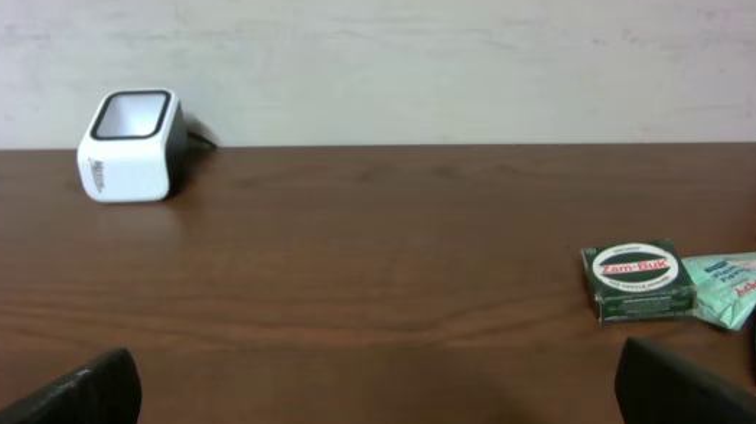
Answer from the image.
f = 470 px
Q: Compared with the jaws, is the packet @ (740,279) on the left or the right? Reply in plain English.
A: For the packet @ (740,279), it's right.
Q: Sideways adjustment for the dark green Zam-Buk box @ (641,284)? Reply in plain English.
A: Probably 0.193 metres to the right.
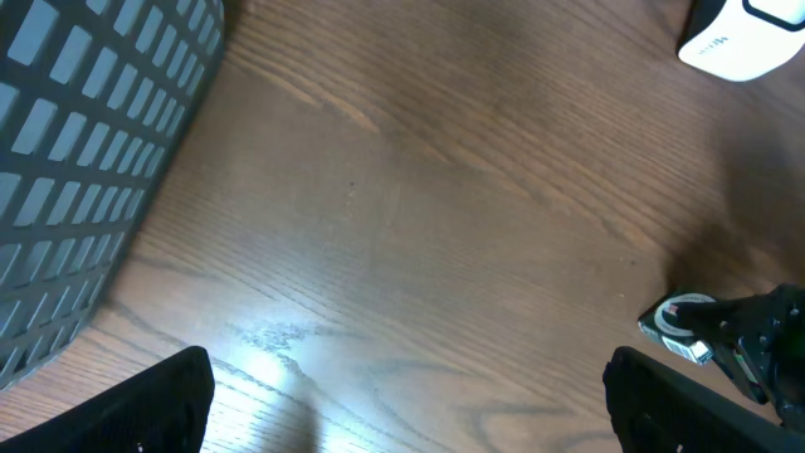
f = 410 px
Q: Compared with the jaws, is the grey slatted basket @ (110,62) on the left or the right? Reply in plain English.
A: For the grey slatted basket @ (110,62), it's left.
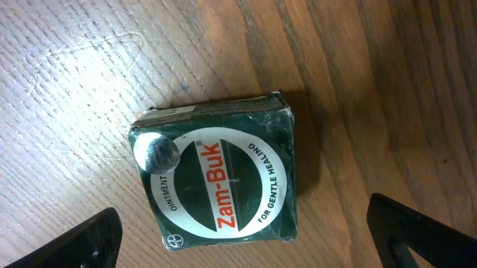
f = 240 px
Q: Compared with the jaws, is the round white logo @ (206,137) on the left or the right? Reply in plain English.
A: For the round white logo @ (206,137), it's left.
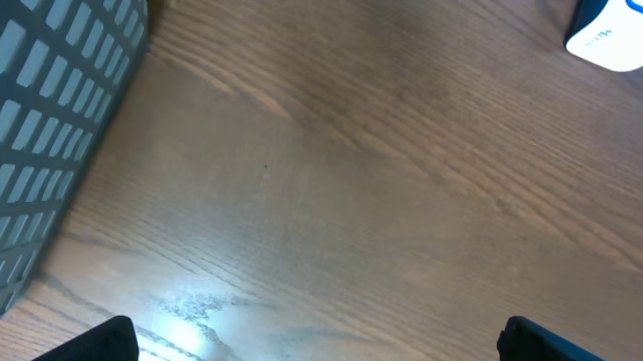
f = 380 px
Q: Compared with the jaws, is the grey slatted basket @ (42,53) on the left or the right? Reply in plain English.
A: For the grey slatted basket @ (42,53), it's left.
